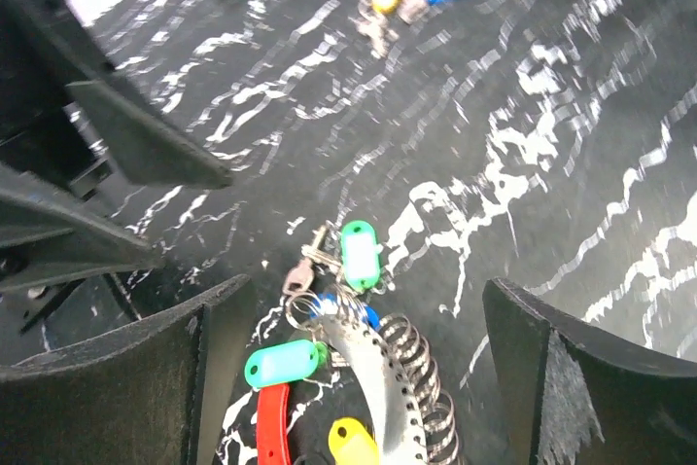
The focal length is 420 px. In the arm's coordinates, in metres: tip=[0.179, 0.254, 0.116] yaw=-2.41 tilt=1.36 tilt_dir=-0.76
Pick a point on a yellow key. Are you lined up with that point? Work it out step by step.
Yellow key: pixel (353, 446)
Going straight down, the gripper lands at: (439, 346)
Offset right in the image ≈ -0.049 m
Offset up in the image ≈ -0.050 m
Image right, in the arm's axes = (cos(yaw), sin(yaw)) = (cos(-2.41), sin(-2.41)) = (-0.744, -0.668)
Image up, in the arm's axes = (-sin(yaw), cos(yaw)) = (0.668, -0.744)
Move = offset right * image right + offset up * image up = -0.049 * (-0.744, -0.668) + (-0.050) * (0.668, -0.744) = (0.003, 0.070) m
Target = tip + move = (0.179, 0.254) + (0.003, 0.070) = (0.182, 0.324) m
Distance to move = sqrt(0.003^2 + 0.070^2) = 0.070 m
Lined up (within 0.02 m)? 0.070 >= 0.02, so no
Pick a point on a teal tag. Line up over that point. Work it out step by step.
Teal tag: pixel (359, 238)
Going straight down, the gripper lands at: (439, 346)
Offset right in the image ≈ -0.048 m
Offset up in the image ≈ 0.074 m
Image right, in the arm's axes = (cos(yaw), sin(yaw)) = (cos(-2.41), sin(-2.41)) = (-0.744, -0.668)
Image up, in the arm's axes = (-sin(yaw), cos(yaw)) = (0.668, -0.744)
Move = offset right * image right + offset up * image up = -0.048 * (-0.744, -0.668) + 0.074 * (0.668, -0.744) = (0.085, -0.023) m
Target = tip + move = (0.179, 0.254) + (0.085, -0.023) = (0.264, 0.231) m
Distance to move = sqrt(0.085^2 + (-0.023)^2) = 0.088 m
Already lined up (within 0.02 m)? 0.088 >= 0.02, so no
